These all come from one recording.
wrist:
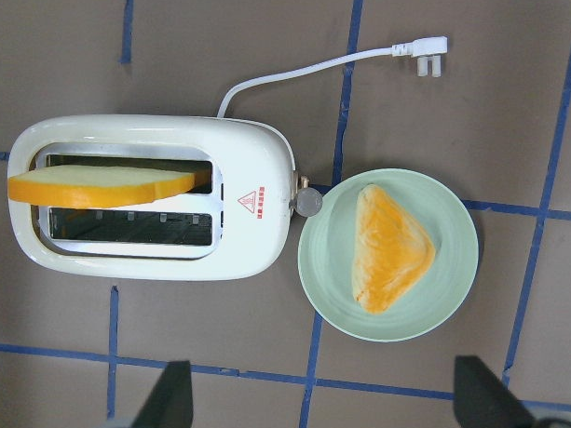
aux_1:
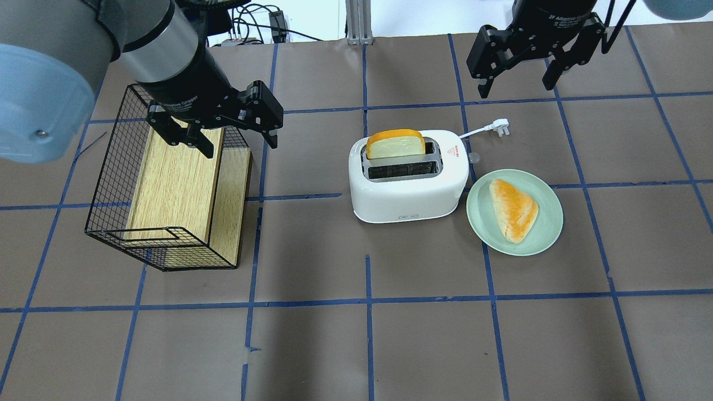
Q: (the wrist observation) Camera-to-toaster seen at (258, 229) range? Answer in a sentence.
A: Looking through the camera, the toaster seen at (258, 229) is about 33.7 cm away.
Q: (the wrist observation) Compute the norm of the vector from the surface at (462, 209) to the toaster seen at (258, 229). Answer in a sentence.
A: Taking depth into account, the surface at (462, 209) and the toaster seen at (258, 229) are 25.1 cm apart.
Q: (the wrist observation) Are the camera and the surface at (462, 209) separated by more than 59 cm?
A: Nope.
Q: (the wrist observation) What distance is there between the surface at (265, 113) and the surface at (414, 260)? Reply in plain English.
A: Straight-line distance, the surface at (265, 113) to the surface at (414, 260): 22.7 cm.
